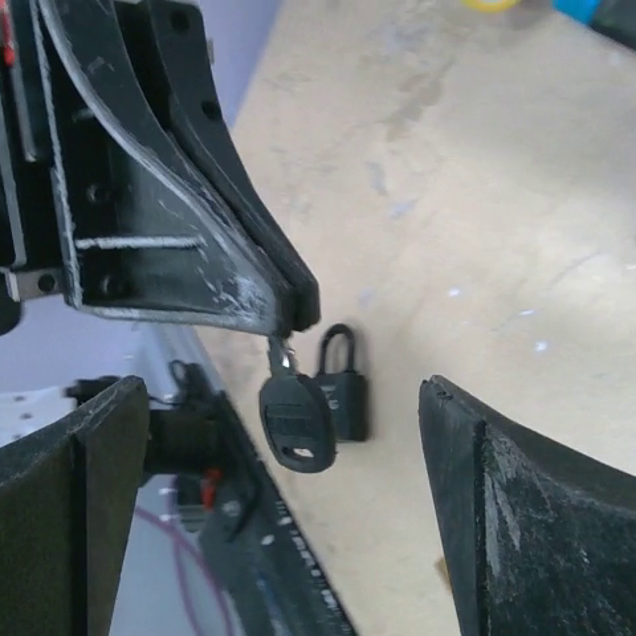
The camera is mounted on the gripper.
Moving the key at pixel (301, 436) and the black padlock at pixel (343, 384) only sideways so that one eclipses the other as seen from the camera, which does the eclipsing, the key at pixel (301, 436) or the black padlock at pixel (343, 384)?
Answer: the key
With two side-by-side cameras at this spot, which would have the bigger pixel offset between views: the black padlock at pixel (343, 384) or the key at pixel (301, 436)?
Answer: the key
